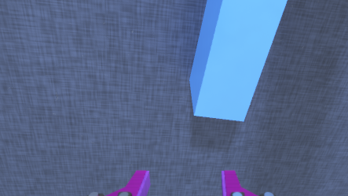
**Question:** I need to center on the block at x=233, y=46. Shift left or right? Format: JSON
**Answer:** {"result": "right"}

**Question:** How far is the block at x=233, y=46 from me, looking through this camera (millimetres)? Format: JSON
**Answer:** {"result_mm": 209}

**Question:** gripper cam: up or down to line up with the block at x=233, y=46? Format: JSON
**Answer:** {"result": "up"}

